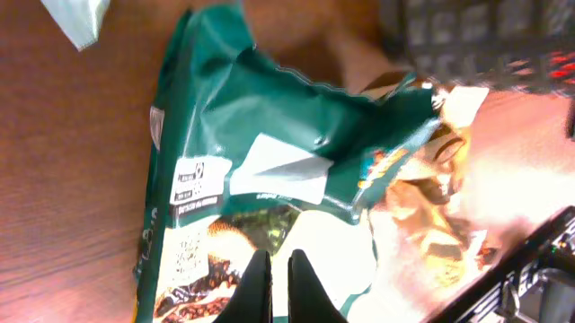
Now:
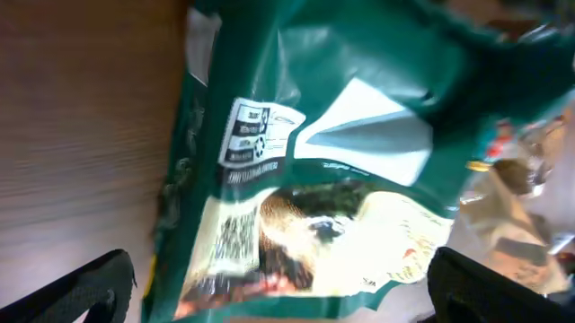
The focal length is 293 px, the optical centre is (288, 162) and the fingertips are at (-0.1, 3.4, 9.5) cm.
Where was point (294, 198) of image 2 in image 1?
[234, 223]
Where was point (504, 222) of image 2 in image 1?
[431, 229]
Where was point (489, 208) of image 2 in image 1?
[419, 220]
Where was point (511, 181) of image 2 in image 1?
[432, 195]
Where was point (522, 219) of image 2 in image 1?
[441, 225]
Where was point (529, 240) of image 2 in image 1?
[450, 242]
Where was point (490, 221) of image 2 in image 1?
[421, 230]
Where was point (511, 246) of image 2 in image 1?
[438, 249]
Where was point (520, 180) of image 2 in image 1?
[439, 193]
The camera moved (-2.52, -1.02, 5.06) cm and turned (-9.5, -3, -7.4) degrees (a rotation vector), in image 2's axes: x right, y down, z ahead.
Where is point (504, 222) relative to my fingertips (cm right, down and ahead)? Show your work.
In image 1: (431, 229)
Lens distortion: small
Without the rotation = (431, 229) rotated by (9.5, 3, 7.4) degrees = (439, 199)
Shift in x = 439 - 504 = -65 px
Pixels from centre = 439 - 288 = 151 px
Depth = (focal length * move right - pixels from centre * move ahead) / shift = (293 * (-2.52) - 151 * 5.06) / (-65) = (-738.36 - 764.06) / (-65) = -1502.42 / (-65) = 23.1 cm
Right of the camera ≈ 17.3 cm
Down from the camera ≈ 4.8 cm
Offset = (right, down, depth) - fingertips = (17.3, 4.8, 23.1) - (-0.1, 3.4, 9.5) = (17.4, 1.4, 13.6) cm
Between the fingers? no
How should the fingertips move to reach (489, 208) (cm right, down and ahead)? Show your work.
In image 1: (419, 220)
Lens distortion: small
Without the rotation = (419, 220) rotated by (9.5, 3, 7.4) degrees = (429, 189)
Shift in x = 429 - 489 = -60 px
Pixels from centre = 429 - 288 = 141 px
Depth = (focal length * move right - pixels from centre * move ahead) / shift = (293 * (-2.52) - 141 * 5.06) / (-60) = (-738.36 - 713.46) / (-60) = -1451.82 / (-60) = 24.2 cm
Right of the camera ≈ 16.8 cm
Down from the camera ≈ 3.9 cm
Offset = (right, down, depth) - fingertips = (16.8, 3.9, 24.2) - (-0.1, 3.4, 9.5) = (16.9, 0.5, 14.7) cm
Between the fingers? no
